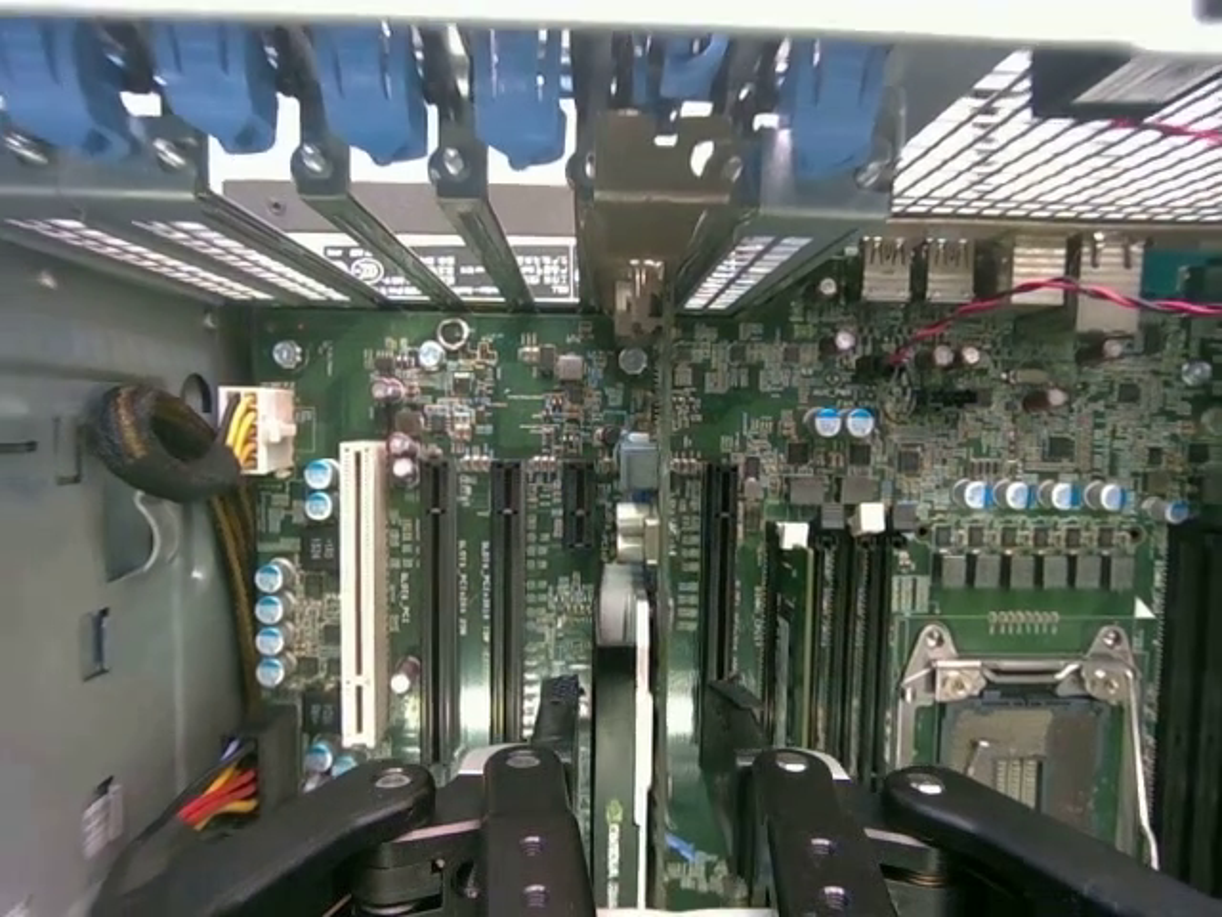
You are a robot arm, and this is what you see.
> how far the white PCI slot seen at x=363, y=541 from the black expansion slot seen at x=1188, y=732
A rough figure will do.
25 centimetres
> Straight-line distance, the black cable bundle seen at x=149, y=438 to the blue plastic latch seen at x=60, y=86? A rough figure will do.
8 centimetres
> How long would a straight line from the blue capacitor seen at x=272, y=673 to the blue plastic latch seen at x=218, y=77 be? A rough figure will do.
17 centimetres
